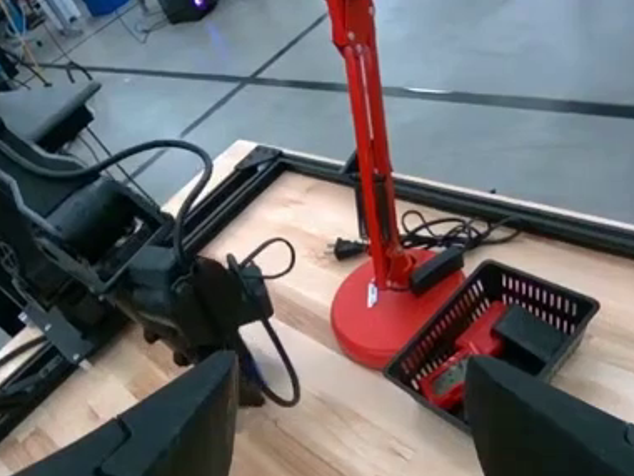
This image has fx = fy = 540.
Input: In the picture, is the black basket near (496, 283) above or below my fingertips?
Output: Above.
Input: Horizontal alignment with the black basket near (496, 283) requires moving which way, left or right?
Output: Right.
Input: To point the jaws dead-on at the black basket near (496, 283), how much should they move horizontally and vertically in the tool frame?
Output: 174 mm right; 126 mm down.
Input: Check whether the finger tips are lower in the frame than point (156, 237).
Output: Yes.
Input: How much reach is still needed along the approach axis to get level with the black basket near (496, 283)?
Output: 390 mm.
